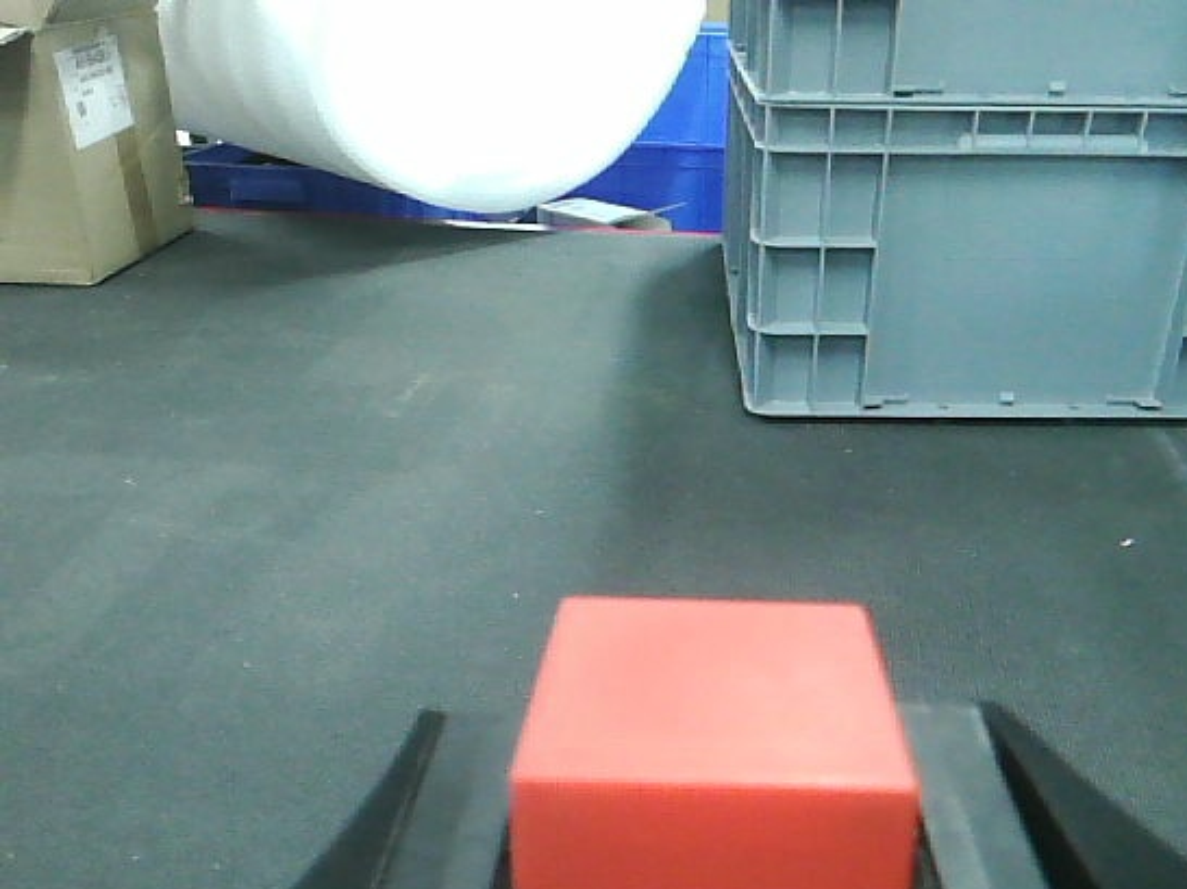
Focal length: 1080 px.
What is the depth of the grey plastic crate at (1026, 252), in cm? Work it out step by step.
True span ≈ 22.0 cm
Opposite edges: (1014, 416), (1038, 109)
Apparent span = sqrt((1038 - 1014)^2 + (416 - 109)^2) = 308 px
Depth = focal length * true span / apparent span = 1080 * 22.0 / 308 = 77.1 cm
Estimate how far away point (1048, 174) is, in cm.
75.2
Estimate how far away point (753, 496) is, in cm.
71.8
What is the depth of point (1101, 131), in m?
0.738
